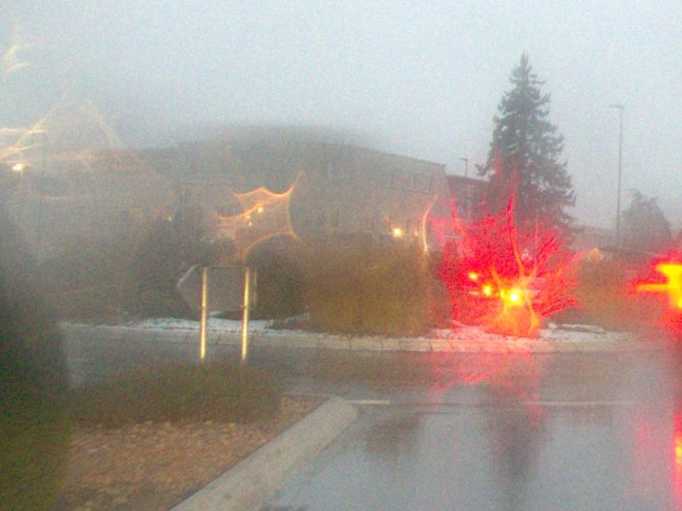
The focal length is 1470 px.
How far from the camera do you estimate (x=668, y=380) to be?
67.7 ft

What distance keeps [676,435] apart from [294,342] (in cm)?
628

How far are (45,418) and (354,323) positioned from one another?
1753 centimetres

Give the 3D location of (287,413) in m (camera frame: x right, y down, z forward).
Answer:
(-0.46, 1.34, 13.30)

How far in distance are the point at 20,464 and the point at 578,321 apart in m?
21.4

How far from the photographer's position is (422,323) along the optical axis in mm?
25158

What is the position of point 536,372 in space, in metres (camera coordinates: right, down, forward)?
(3.38, 1.94, 25.35)

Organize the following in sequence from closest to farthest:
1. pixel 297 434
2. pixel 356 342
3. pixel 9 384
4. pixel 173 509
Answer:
pixel 9 384
pixel 173 509
pixel 297 434
pixel 356 342

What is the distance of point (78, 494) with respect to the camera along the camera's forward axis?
8.05 m

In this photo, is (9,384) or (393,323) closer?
(9,384)

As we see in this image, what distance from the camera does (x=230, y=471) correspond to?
33.0ft

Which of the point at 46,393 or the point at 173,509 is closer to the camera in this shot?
the point at 46,393

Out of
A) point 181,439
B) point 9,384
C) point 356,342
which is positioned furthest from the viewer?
point 356,342

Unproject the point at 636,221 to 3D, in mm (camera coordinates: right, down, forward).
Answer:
(12766, -1392, 62812)

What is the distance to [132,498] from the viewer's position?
346 inches

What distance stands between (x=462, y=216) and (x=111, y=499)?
67.5 metres

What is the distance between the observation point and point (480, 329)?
25.1 meters

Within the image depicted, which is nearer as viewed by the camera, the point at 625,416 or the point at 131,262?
the point at 131,262

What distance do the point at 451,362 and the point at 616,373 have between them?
679 centimetres

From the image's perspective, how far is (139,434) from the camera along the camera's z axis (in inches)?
452

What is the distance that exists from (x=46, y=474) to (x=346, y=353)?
1710cm

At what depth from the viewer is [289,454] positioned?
11094 mm

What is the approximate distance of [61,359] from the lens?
7.47 m
